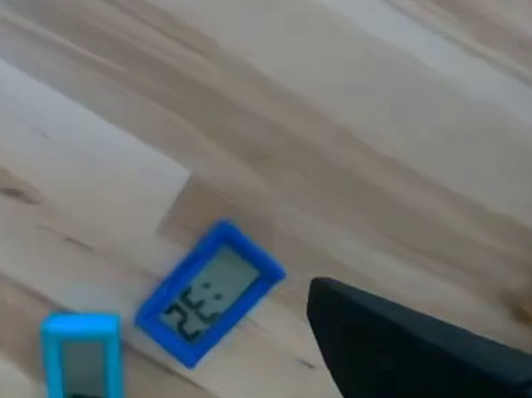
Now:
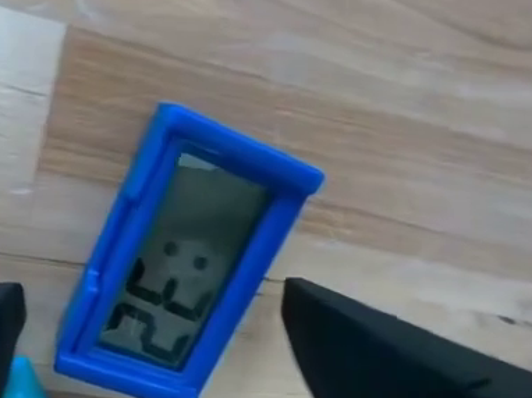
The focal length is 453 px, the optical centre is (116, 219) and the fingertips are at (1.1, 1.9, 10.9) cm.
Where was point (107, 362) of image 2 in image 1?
[160, 329]
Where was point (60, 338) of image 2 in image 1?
[141, 310]
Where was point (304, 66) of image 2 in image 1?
[296, 222]
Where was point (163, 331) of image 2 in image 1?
[190, 324]
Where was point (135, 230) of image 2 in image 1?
[192, 271]
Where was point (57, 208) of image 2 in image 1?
[159, 250]
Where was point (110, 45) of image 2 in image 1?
[208, 188]
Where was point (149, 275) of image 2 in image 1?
[192, 294]
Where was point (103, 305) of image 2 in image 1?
[166, 301]
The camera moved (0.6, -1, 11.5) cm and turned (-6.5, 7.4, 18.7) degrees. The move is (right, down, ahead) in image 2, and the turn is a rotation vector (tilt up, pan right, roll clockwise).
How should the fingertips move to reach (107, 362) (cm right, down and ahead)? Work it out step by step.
Match in image 1: (160, 329)
Lens distortion: small
Corrected for the turn = (160, 329) rotated by (6.5, -7.4, -18.7) degrees = (126, 266)
Parallax in y = 266 - 362 = -96 px
Pixels from centre = 266 - 219 = 47 px
Depth = (focal length × move down - pixels from centre × move ahead) / parallax = (453 × (-1) - 47 × 11.5) / (-96) = (-453 - 540.5) / (-96) = -993.5 / (-96) = 10.3 cm
Right of the camera = (x - centre x) × depth / focal length = (107 - 116) × 10.3 / 453 = -0.2 cm
Down from the camera = (y - centre y) × depth / focal length = (362 - 219) × 10.3 / 453 = 3.3 cm
Offset = (right, down, depth) - fingertips = (-0.2, 3.3, 10.3) - (1.1, 1.9, 10.9) = (-1.3, 1.4, -0.6) cm
Would the fingertips close on that exact spot? maybe
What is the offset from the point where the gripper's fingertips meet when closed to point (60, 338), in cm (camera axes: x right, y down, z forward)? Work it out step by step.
Match in image 1: (141, 310)
Lens distortion: small
Corrected for the turn = (141, 310) rotated by (6.5, -7.4, -18.7) degrees = (103, 255)
Parallax in y = 255 - 338 = -83 px
Pixels from centre = 255 - 219 = 36 px
Depth = (focal length × move down - pixels from centre × move ahead) / parallax = (453 × (-1) - 36 × 11.5) / (-83) = (-453 - 414) / (-83) = -867 / (-83) = 10.4 cm
Right of the camera = (x - centre x) × depth / focal length = (60 - 116) × 10.4 / 453 = -1.3 cm
Down from the camera = (y - centre y) × depth / focal length = (338 - 219) × 10.4 / 453 = 2.7 cm
Offset = (right, down, depth) - fingertips = (-1.3, 2.7, 10.4) - (1.1, 1.9, 10.9) = (-2.4, 0.8, -0.5) cm
Would the fingertips close on that exact spot? maybe
